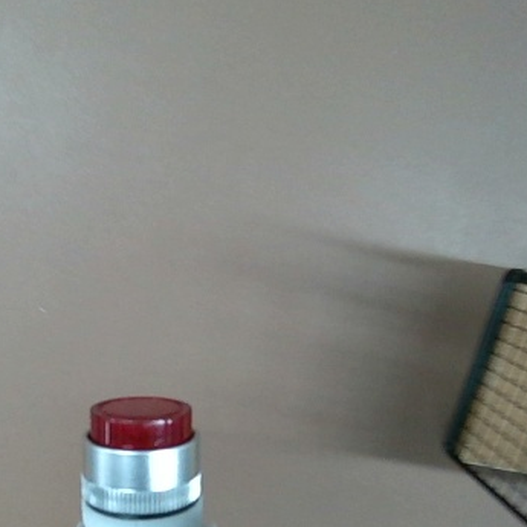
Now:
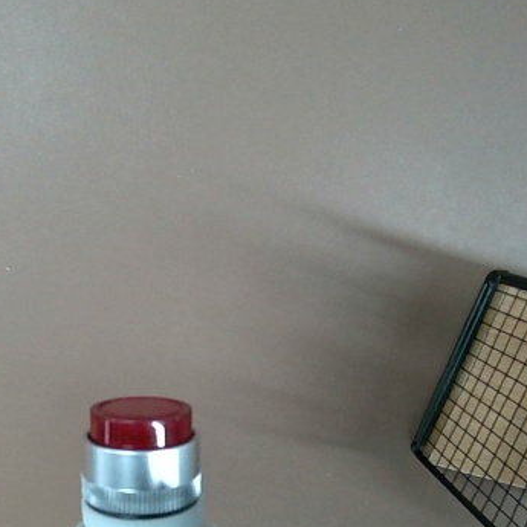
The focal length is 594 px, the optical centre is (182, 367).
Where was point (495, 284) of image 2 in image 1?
[513, 284]
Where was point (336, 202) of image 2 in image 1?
[350, 220]
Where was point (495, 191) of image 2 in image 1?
[502, 196]
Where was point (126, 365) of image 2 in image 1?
[160, 392]
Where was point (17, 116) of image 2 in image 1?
[42, 167]
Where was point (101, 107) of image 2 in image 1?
[120, 152]
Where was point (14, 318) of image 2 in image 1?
[51, 356]
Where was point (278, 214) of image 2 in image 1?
[295, 236]
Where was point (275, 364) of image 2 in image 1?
[303, 379]
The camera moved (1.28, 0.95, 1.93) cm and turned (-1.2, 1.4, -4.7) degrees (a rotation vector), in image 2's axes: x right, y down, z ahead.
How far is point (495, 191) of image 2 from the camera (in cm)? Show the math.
Same point in image 1: (502, 196)
Lens distortion: small
Corrected for the turn = (502, 196) rotated by (1.2, -1.4, 4.7) degrees = (499, 211)
Parallax in y = 211 − 191 = 20 px
Pixels from centre = 211 − 367 = -156 px
Depth = (focal length × move down − pixels from centre × move ahead) / parallax = (594 × 0.95 − (-156) × 1.93) / 20 = (564.3 − (-301.08)) / 20 = 865.38 / 20 = 43.3 cm
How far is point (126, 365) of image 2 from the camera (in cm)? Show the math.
Same point in image 1: (160, 392)
Lens distortion: small
Corrected for the turn = (160, 392) rotated by (1.2, -1.4, 4.7) degrees = (144, 377)
Parallax in x = 144 − 126 = 18 px
Pixels from centre = 144 − 182 = -38 px
Depth = (focal length × move right − pixels from centre × move ahead) / parallax = (594 × 1.28 − (-38) × 1.93) / 18 = (760.32 − (-73.34)) / 18 = 833.66 / 18 = 46.3 cm
